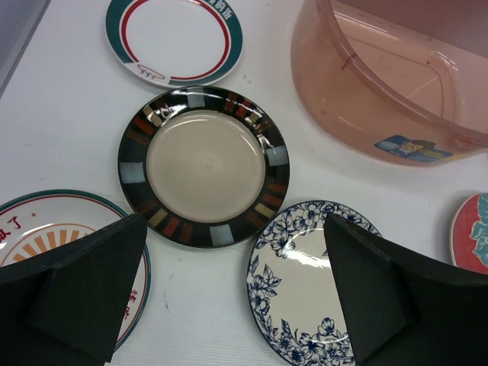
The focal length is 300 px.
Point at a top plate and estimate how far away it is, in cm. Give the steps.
Pixel: (177, 43)
Endpoints: (110, 43), (242, 43)
Apparent span = 242 − 110 = 132 px
True span ≈ 19.3 cm
Distance from the camera = focal length × true span ÷ apparent span = 300 × 19.3 ÷ 132 = 43.9 cm
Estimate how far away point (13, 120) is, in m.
0.36
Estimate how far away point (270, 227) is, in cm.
38.9
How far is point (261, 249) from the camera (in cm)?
38.5
